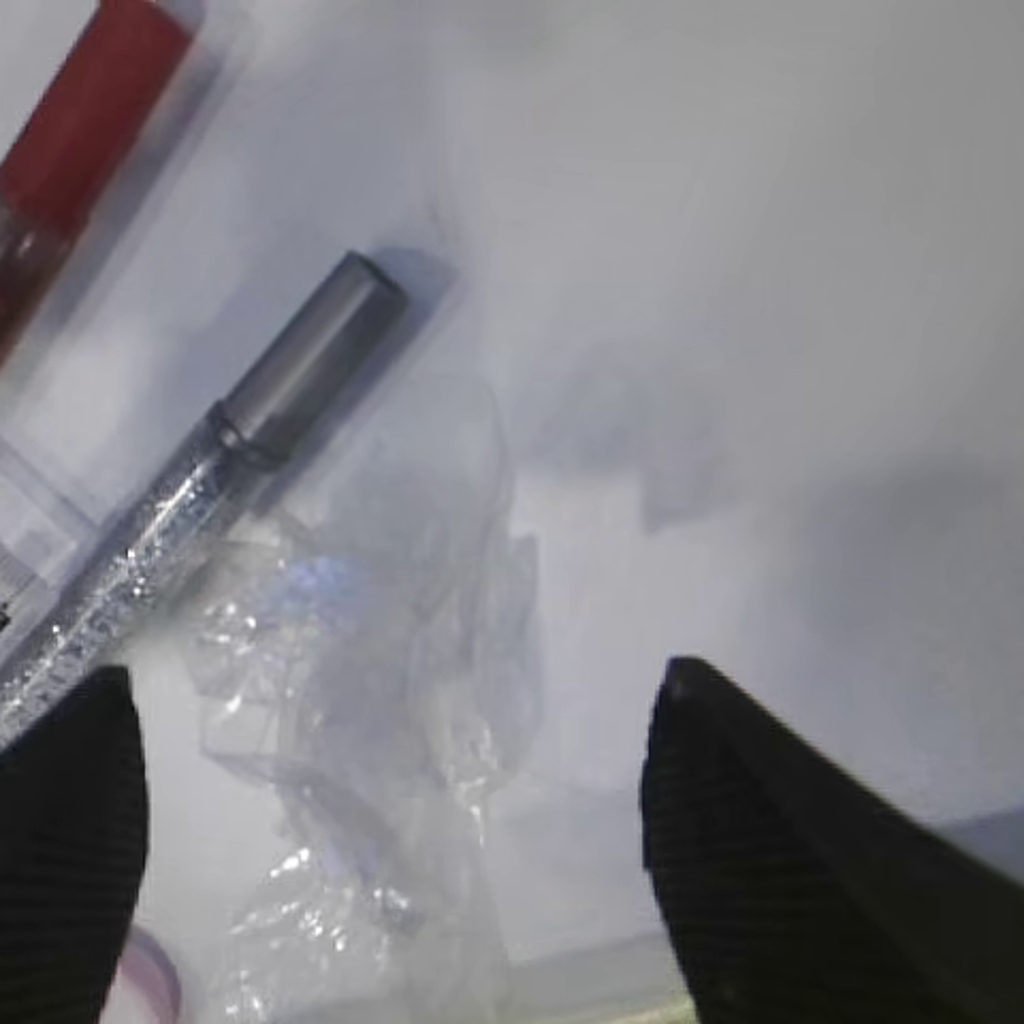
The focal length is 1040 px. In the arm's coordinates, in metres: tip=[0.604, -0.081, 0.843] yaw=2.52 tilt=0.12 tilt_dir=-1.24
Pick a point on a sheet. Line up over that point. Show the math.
Sheet: at (355, 643)
Where the gripper would land: (412, 527)
Offset right in the picture ≈ -0.009 m
Offset up in the picture ≈ -0.020 m
Picture right, in the arm's axes = (cos(yaw), sin(yaw)) = (cos(2.52), sin(2.52)) = (-0.813, 0.582)
Picture up, in the arm's axes = (-sin(yaw), cos(yaw)) = (-0.582, -0.813)
Move = offset right × picture right + offset up × picture up = -0.009 × (-0.813, 0.582) + (-0.020) × (-0.582, -0.813) = (0.019, 0.011) m
Goal = tip + move = (0.604, -0.081) + (0.019, 0.011) = (0.623, -0.070) m
Distance to move = √(0.019² + 0.011²) = 0.022 m
Lined up before moving (within 0.02 m)? 0.022 ≥ 0.02, so no
